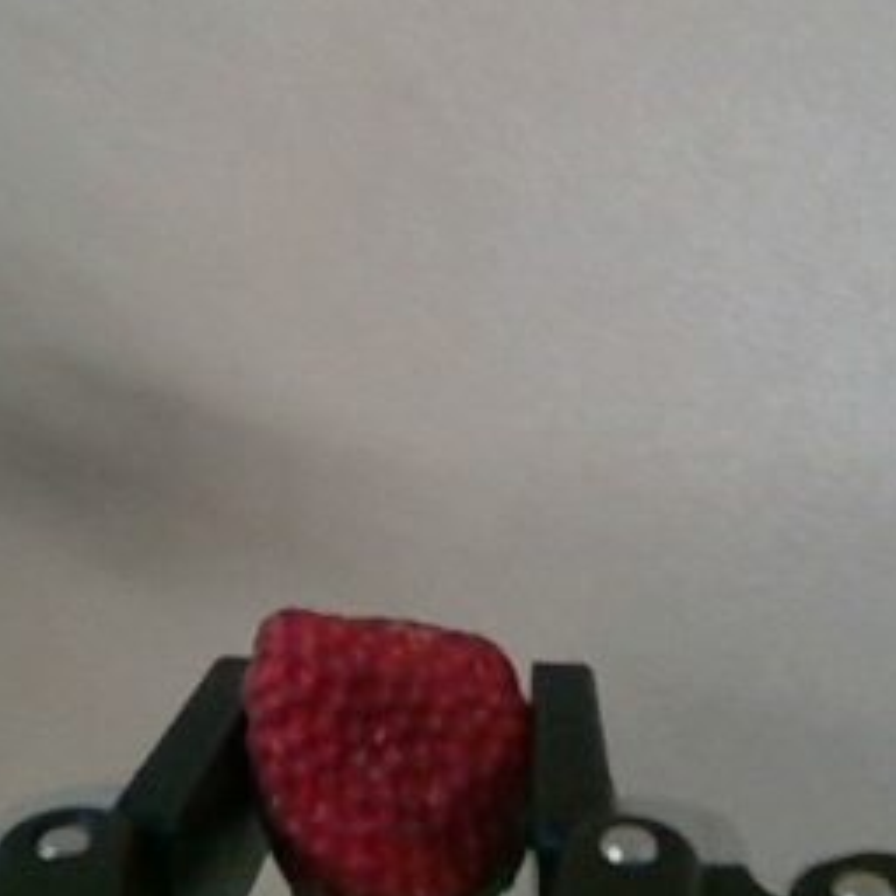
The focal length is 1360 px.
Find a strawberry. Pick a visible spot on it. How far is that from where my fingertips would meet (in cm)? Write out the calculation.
Where the fingertips would meet: pixel (395, 790), depth ≈ 16.4 cm
Strawberry: pixel (386, 726), depth ≈ 12.7 cm
Forward = object depth − fingertip depth = 12.7 − 16.4 = -3.7 cm
Right of the fingertips ≈ 0.2 cm
Down from the fingertips ≈ -2.0 cm
Total distance = √(forward² + right² + down²) = √((-3.7)² + 0.2² + (-2.0)²) = 4.2 cm
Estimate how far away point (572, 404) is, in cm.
22.8
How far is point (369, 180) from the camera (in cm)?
22.1
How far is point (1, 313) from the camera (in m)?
0.218
